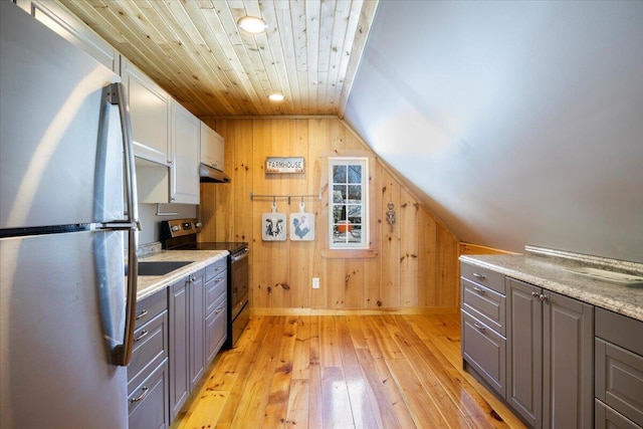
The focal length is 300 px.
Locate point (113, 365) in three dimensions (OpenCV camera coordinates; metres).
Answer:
(-0.63, 0.46, 0.91)

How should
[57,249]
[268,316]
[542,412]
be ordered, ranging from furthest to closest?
[268,316]
[542,412]
[57,249]

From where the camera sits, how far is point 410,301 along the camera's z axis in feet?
11.9

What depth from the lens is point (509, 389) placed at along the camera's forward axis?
1.79 metres

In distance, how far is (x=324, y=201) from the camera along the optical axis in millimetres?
3566

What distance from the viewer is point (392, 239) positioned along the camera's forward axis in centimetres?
361

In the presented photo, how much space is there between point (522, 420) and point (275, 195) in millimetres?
2867

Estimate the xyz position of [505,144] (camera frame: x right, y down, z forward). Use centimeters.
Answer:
(98, -38, 160)

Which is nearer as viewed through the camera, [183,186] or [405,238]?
[183,186]

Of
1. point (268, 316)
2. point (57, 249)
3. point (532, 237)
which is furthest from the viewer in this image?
point (268, 316)

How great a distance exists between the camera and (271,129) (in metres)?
3.55

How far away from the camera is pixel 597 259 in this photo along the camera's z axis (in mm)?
1799

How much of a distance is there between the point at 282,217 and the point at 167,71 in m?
1.81

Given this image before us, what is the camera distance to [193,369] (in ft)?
6.37

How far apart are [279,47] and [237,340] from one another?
2.54m

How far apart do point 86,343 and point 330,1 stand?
5.86ft

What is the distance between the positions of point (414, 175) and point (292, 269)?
1740mm

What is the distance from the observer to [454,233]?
3.59 m

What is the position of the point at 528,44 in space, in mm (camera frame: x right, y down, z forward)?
(744, -609, 1078)

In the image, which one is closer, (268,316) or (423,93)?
(423,93)

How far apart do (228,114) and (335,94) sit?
1346mm

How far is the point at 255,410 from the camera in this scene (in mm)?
1899

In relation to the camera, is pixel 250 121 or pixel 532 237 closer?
pixel 532 237
